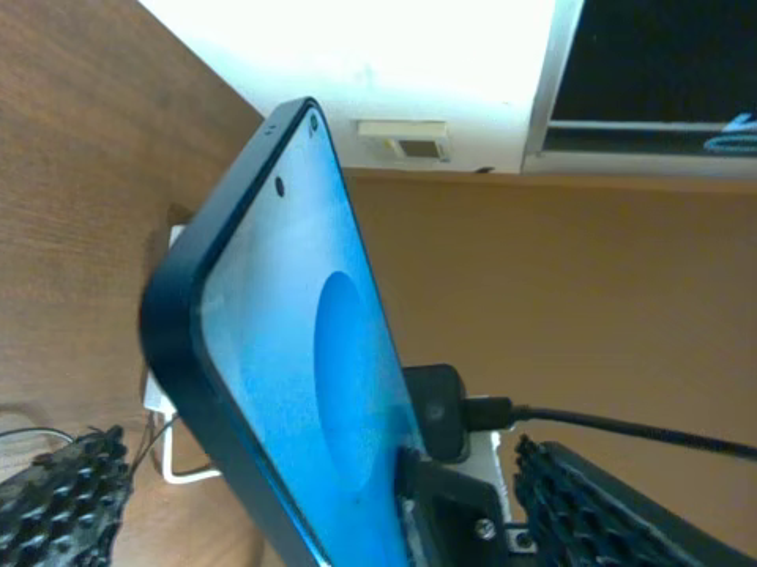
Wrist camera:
- depth to the phone: 0.072 m
- shift to point the jaws at the phone: Left 0.008 m / up 0.032 m
